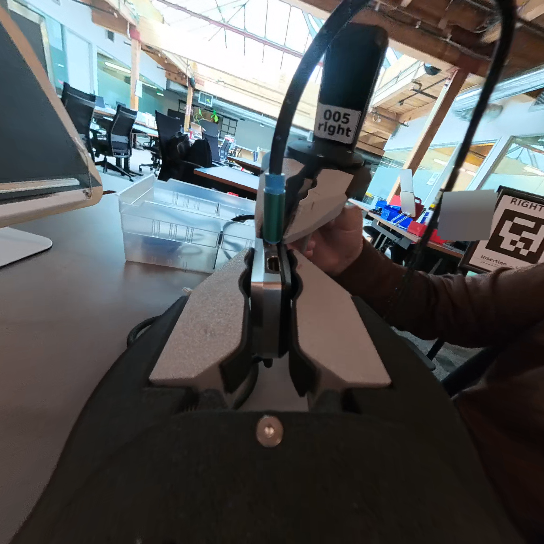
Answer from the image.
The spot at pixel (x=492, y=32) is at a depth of 2.93 m.
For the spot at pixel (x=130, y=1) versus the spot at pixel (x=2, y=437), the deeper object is the spot at pixel (x=130, y=1).
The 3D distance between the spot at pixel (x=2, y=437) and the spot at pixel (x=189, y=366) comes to 0.18 m.
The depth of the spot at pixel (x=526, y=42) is 3.07 m.
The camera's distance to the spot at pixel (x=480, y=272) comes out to 0.81 m.
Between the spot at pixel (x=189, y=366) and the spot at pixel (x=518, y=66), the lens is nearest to the spot at pixel (x=189, y=366).
